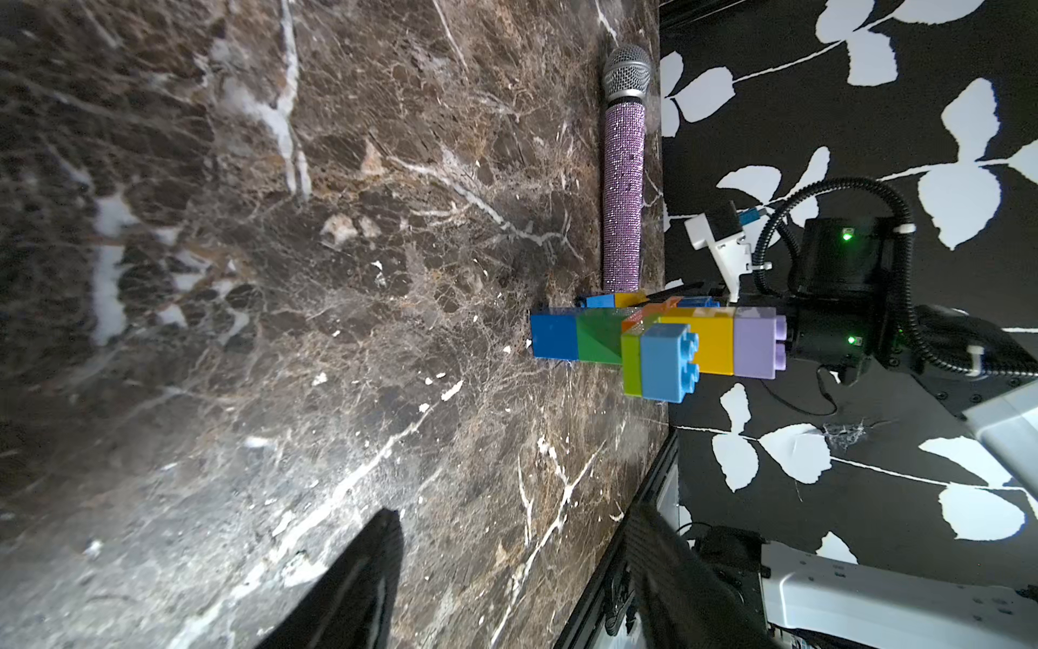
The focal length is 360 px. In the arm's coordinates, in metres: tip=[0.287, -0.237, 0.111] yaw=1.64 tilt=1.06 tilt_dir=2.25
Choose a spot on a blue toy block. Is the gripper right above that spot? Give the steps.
Blue toy block: pixel (657, 344)
Where the gripper would land: (317, 454)
Offset right in the image ≈ 0.115 m
Offset up in the image ≈ 0.040 m
Image right, in the arm's axes = (cos(yaw), sin(yaw)) = (cos(1.64), sin(1.64)) = (-0.069, 0.998)
Image up, in the arm's axes = (-sin(yaw), cos(yaw)) = (-0.998, -0.069)
Move = offset right * image right + offset up * image up = 0.115 * (-0.069, 0.998) + 0.040 * (-0.998, -0.069) = (-0.048, 0.112) m
New position = tip + move = (0.287, -0.237) + (-0.048, 0.112) = (0.239, -0.125) m
Length of the move = sqrt((-0.048)^2 + 0.112^2) = 0.122 m
Lined up (within 0.02 m)? 0.122 >= 0.02, so no
